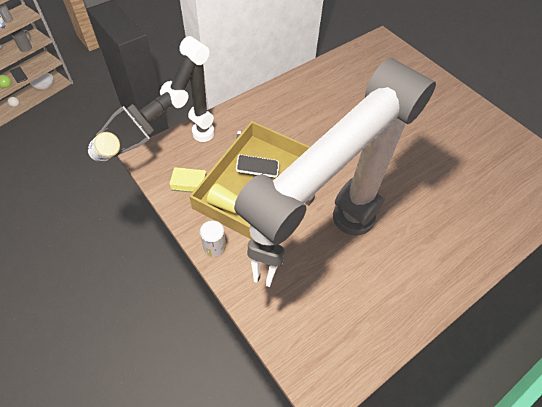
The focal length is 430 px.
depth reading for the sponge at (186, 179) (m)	1.5
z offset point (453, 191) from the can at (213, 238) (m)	0.3
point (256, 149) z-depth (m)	1.6
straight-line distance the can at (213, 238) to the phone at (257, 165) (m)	0.4
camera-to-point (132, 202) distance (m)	2.5
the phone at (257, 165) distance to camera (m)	1.5
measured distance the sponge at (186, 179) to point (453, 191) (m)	1.0
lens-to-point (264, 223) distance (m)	0.9
